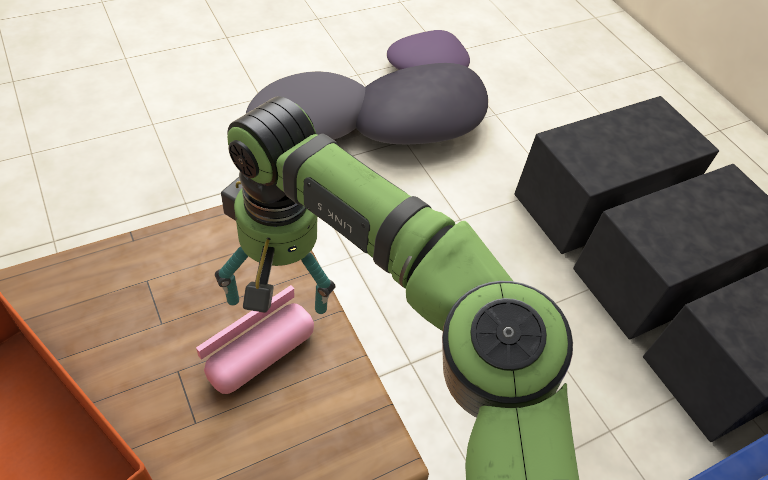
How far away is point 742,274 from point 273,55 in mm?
1947

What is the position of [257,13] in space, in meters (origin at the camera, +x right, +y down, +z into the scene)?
(-0.563, -1.008, 2.951)

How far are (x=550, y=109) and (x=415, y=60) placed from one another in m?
0.591

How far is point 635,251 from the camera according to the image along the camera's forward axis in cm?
191.4

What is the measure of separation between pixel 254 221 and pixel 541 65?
251.1 centimetres

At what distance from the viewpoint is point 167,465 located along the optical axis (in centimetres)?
91.6

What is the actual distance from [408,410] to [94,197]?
1.266 m

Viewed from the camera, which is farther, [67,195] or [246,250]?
[67,195]

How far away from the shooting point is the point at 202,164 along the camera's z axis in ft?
7.752

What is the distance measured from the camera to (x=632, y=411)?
6.299 ft

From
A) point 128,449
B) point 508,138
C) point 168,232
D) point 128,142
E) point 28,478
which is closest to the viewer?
point 128,449

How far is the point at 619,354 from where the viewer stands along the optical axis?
6.674 ft

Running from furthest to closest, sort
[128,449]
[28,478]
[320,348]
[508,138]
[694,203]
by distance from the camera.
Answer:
[508,138]
[694,203]
[320,348]
[28,478]
[128,449]

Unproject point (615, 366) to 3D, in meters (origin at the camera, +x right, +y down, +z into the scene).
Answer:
(0.701, 0.383, 2.007)

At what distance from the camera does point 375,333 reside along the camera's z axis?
6.570 feet

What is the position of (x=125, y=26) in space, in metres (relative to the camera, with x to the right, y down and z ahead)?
(-1.095, -0.904, 2.809)

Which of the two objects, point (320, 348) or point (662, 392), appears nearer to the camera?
point (320, 348)

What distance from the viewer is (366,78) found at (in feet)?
8.990

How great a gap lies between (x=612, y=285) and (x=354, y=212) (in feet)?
5.579

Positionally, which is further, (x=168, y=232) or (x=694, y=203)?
(x=694, y=203)

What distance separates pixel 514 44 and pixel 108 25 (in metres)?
1.760

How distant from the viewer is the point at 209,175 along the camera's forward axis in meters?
2.334

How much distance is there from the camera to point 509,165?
2.500 metres
